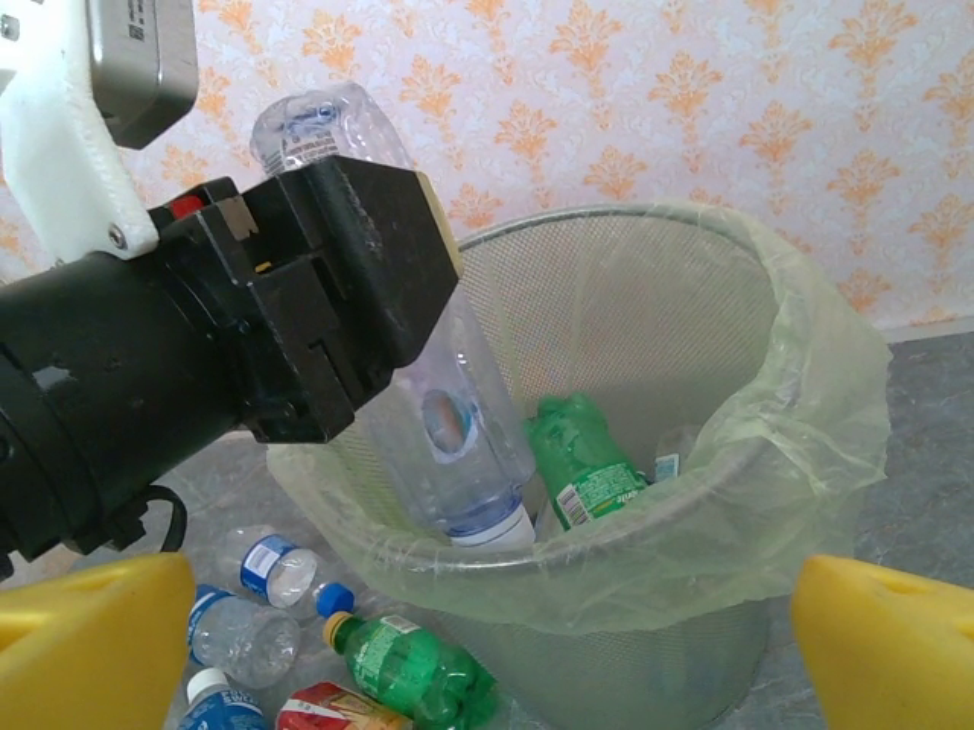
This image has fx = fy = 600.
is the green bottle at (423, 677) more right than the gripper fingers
No
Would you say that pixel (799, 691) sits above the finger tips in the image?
No
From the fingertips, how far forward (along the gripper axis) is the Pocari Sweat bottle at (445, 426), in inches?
Roughly 5.1 inches
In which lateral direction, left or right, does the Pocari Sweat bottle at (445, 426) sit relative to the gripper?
Left
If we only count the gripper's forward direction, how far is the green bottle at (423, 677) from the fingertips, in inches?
Roughly 8.4 inches
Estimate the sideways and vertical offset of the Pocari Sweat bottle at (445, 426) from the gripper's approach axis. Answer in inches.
0.8 inches left, then 2.1 inches down
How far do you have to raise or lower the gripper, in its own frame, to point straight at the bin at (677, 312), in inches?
2.7 inches down
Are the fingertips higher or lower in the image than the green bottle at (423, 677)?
Higher
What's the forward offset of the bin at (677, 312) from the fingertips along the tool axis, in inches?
Roughly 11.5 inches
